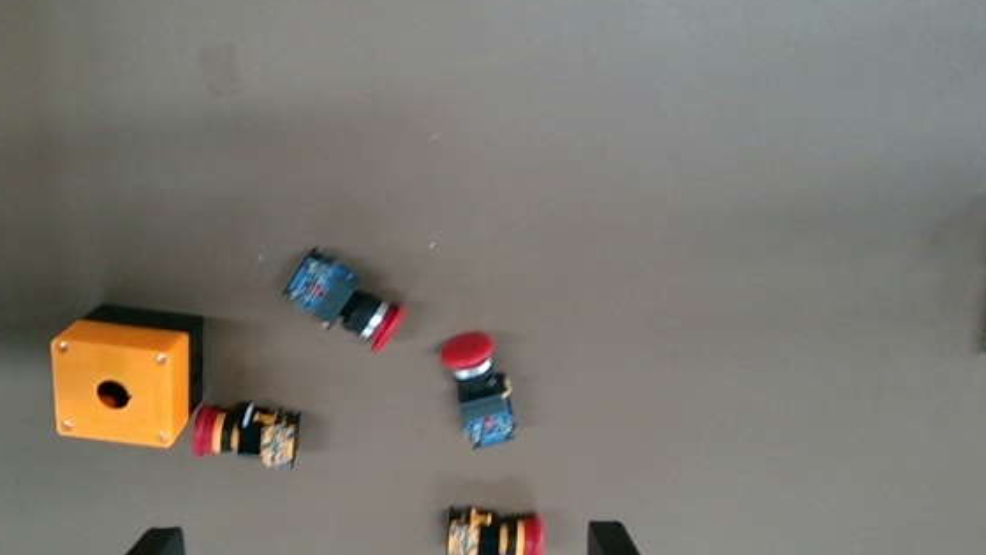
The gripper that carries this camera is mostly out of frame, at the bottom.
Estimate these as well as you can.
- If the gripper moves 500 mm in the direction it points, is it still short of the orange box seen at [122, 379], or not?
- no
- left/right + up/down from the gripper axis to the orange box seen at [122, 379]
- left 194 mm, down 27 mm
